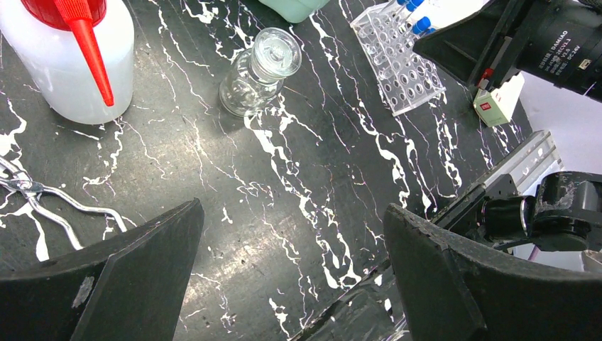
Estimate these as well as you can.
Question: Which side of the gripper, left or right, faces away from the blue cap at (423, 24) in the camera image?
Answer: left

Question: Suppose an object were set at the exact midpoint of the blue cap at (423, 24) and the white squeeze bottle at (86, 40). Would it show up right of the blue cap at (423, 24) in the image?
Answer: no

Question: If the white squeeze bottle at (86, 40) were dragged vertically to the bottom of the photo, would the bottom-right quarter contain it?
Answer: no

